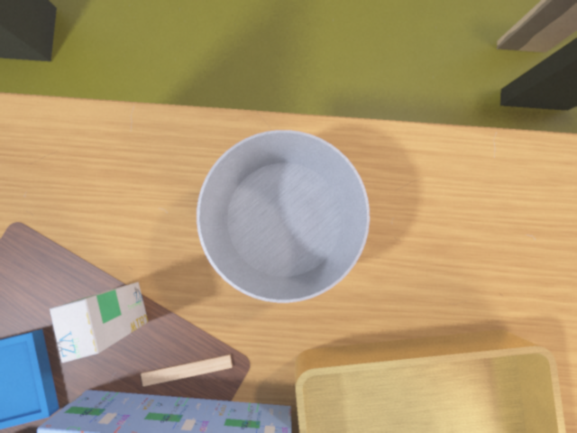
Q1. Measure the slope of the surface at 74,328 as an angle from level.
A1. 0 deg.

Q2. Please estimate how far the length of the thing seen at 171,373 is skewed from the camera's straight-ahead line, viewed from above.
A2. 77 deg.

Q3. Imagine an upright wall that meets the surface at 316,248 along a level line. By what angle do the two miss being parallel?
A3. 90 deg.

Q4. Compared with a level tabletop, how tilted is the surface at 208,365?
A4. 1 deg.

